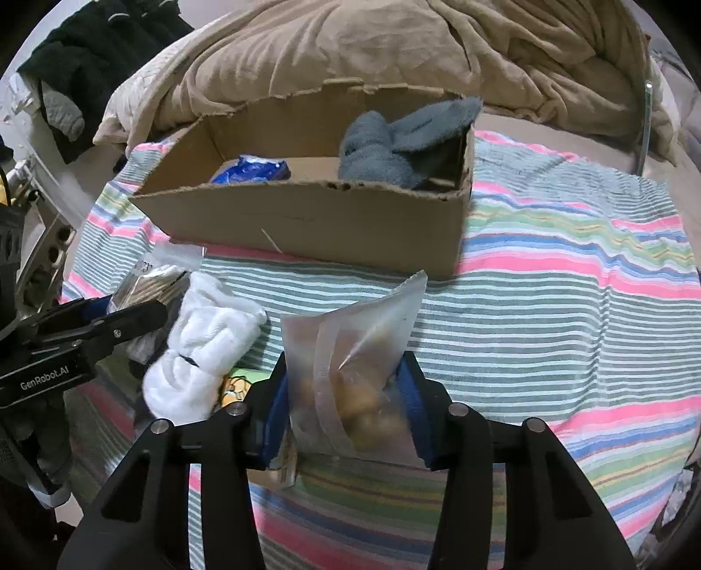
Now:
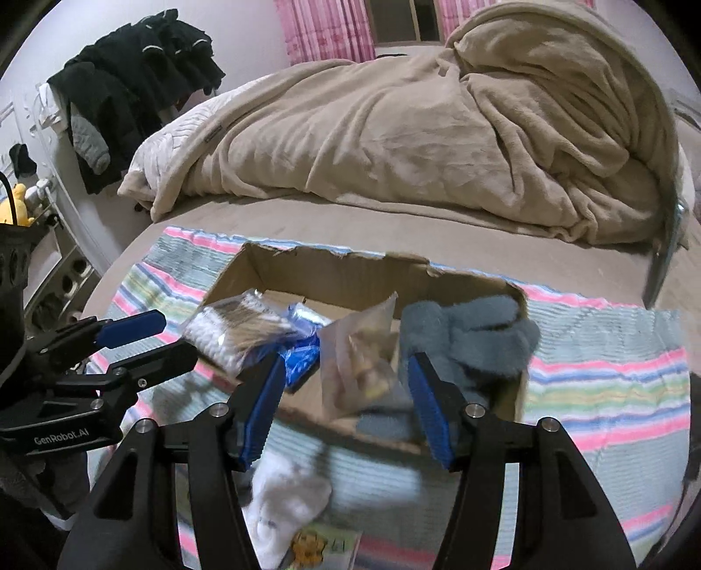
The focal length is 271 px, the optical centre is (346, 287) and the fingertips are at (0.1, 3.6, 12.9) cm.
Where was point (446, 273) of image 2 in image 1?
[381, 88]
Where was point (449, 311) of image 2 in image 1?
[391, 125]
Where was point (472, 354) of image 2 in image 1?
[412, 138]
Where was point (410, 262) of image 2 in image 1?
[347, 86]
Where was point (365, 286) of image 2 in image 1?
[311, 131]
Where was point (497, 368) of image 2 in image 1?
[438, 132]
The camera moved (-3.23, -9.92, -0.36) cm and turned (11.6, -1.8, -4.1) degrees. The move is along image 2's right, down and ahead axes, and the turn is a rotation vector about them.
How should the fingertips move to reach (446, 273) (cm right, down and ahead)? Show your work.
Same point in image 1: (381, 88)
Lens distortion: too large to triangulate
Depth by eye ~ 18.7 cm
Right of the camera ~ 7.2 cm
Down from the camera ~ -1.0 cm
Offset = (right, down, depth) - fingertips = (7.2, -1.0, 18.7) - (0.1, 3.6, 12.9) = (7.1, -4.6, 5.8) cm
If I closed now, would that point be between the fingertips? no
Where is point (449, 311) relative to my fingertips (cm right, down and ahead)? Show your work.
Same point in image 1: (391, 125)
Lens distortion: too large to triangulate
Depth by eye ~ 19.4 cm
Right of the camera ~ 7.8 cm
Down from the camera ~ 1.8 cm
Offset = (right, down, depth) - fingertips = (7.8, 1.8, 19.4) - (0.1, 3.6, 12.9) = (7.7, -1.8, 6.5) cm
If I closed now, would that point be between the fingertips? no
